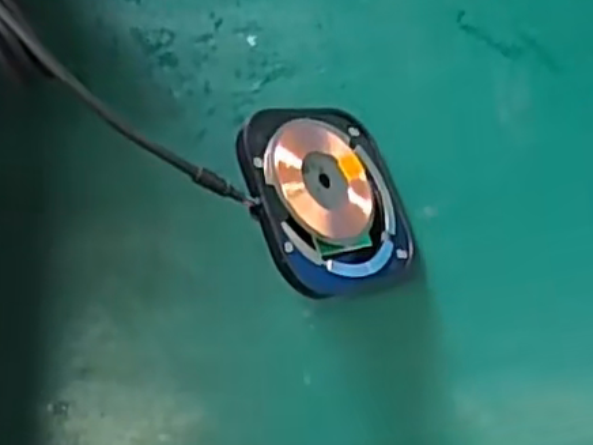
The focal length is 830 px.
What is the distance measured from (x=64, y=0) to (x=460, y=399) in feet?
0.645

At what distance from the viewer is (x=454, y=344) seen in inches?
11.00

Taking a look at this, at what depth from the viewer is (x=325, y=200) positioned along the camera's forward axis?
258 mm

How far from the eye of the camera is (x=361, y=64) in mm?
293

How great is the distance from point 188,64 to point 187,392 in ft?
0.371

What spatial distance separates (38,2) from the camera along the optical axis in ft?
0.986

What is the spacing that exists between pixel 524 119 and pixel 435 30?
45mm

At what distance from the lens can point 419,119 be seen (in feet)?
0.937

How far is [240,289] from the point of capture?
10.95 inches

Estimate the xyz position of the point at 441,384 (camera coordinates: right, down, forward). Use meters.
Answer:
(0.048, 0.054, 0.278)

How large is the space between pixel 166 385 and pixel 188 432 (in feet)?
0.054

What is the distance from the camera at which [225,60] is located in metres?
0.294

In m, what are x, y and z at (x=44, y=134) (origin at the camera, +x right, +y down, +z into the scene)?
(-0.082, -0.029, 0.273)

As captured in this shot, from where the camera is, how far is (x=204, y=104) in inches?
11.45

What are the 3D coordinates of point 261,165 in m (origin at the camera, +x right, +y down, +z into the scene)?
(-0.010, -0.017, 0.244)

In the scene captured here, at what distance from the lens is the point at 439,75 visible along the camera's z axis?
289 millimetres

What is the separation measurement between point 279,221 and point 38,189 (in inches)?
3.48

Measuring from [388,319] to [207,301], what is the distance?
0.199 ft
